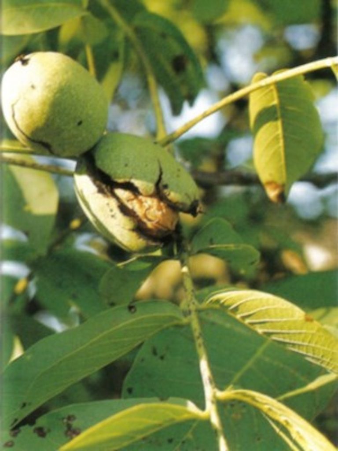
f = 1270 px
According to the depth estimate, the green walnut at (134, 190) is 53 centimetres from the camera.
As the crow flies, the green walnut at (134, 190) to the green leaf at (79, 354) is 8 centimetres.
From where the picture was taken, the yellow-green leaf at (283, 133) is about 61 centimetres away.
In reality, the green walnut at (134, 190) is 4 centimetres wide.
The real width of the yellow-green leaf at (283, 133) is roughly 3 centimetres.
